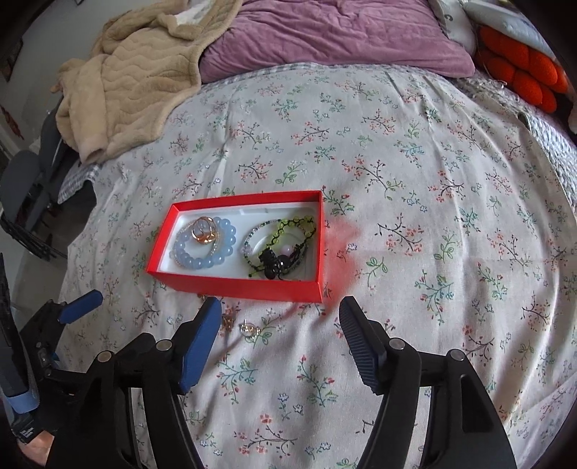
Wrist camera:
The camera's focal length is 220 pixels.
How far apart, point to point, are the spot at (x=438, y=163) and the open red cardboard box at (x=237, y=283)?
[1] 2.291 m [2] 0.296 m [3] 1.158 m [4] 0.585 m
[2] 0.296 m
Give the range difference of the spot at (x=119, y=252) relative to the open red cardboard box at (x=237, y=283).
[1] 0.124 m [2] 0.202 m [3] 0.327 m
[1] 0.124 m
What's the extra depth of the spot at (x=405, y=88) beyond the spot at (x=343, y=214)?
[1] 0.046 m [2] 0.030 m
[1] 0.046 m
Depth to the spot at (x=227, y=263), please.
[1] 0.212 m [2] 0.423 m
[1] 0.212 m
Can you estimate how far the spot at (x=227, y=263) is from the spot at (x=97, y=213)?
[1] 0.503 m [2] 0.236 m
[1] 0.503 m
